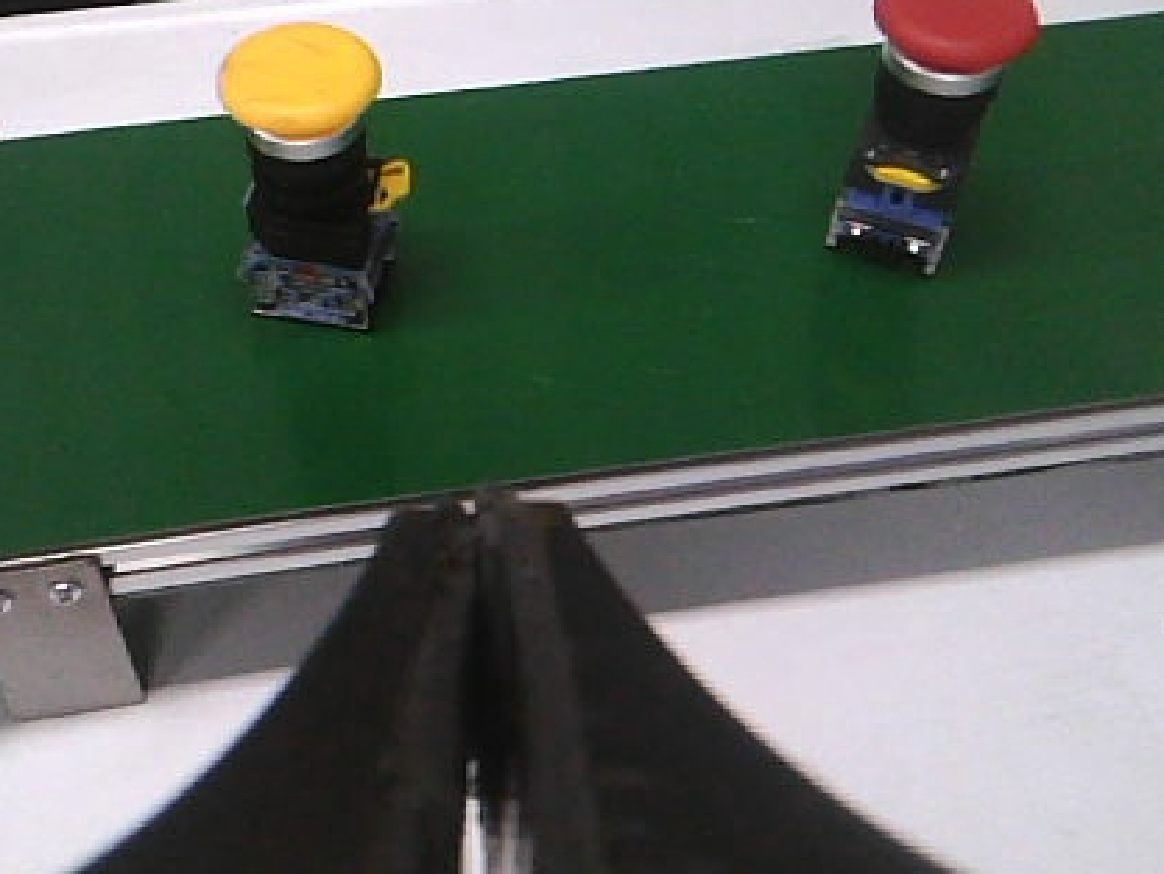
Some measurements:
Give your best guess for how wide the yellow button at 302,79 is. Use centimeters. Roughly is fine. Best guess: 4 centimeters.
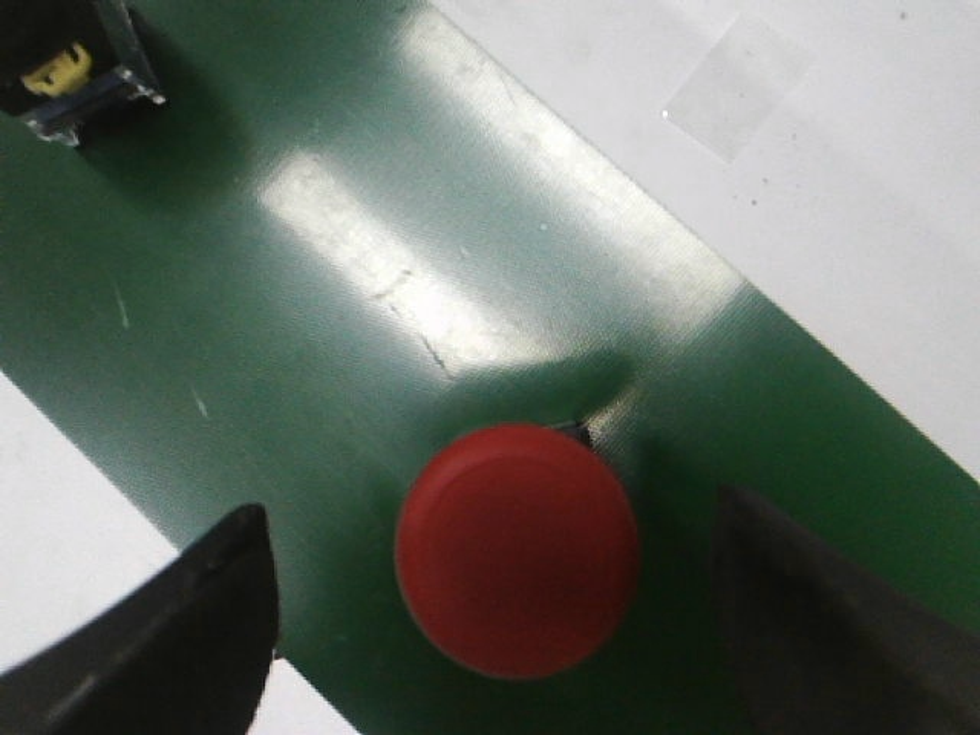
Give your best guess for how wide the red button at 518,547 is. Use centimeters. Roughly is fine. Best guess: 4 centimeters.
